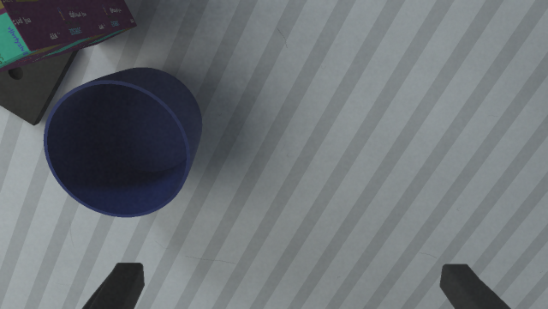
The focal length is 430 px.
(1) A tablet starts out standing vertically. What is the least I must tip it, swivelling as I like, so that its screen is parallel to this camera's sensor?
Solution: Approx. 70°.
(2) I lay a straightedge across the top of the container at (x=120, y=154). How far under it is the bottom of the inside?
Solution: Approx. 0.06 meters.
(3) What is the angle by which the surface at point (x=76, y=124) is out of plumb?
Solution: Approx. 3°.
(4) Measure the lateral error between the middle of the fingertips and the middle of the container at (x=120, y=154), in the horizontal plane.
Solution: Approx. 0.10 meters.
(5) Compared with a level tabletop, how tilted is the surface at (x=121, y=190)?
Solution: Approx. 87°.
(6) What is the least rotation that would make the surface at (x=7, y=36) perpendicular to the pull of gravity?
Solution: Approx. 0°.
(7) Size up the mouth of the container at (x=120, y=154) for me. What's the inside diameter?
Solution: Approx. 0.08 meters.
